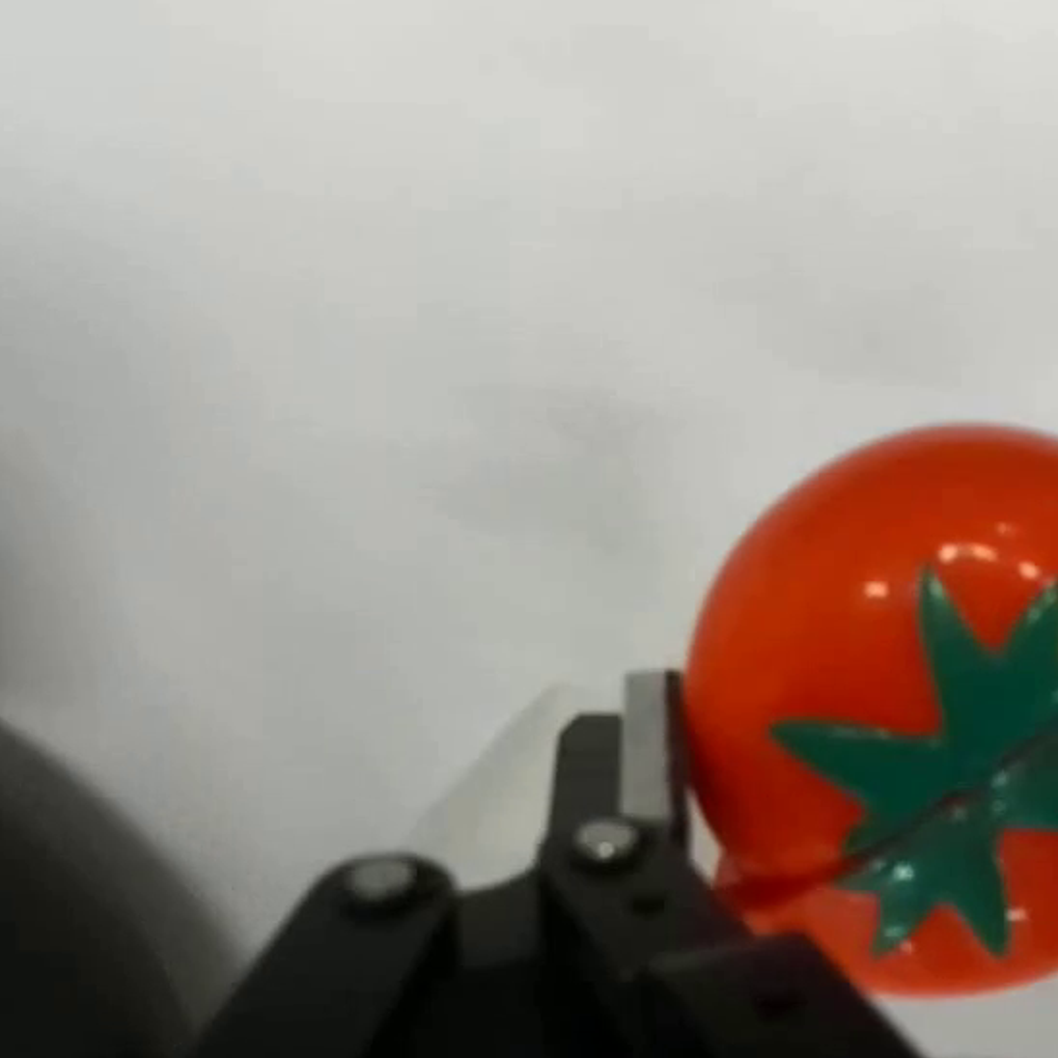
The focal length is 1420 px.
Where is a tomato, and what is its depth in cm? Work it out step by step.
Position in the image: (960, 699)
Edge pixels: (916, 430), (1002, 985)
Size in pixels = sqrt((1002 - 916)^2 + (985 - 430)^2) = 562 px
Actual size ≈ 6.0 cm
Depth = focal length * actual size / size in pixels = 1420 * 6.0 / 562 = 15.2 cm
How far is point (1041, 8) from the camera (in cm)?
21.0
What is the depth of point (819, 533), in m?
0.144
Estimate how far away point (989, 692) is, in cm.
14.0
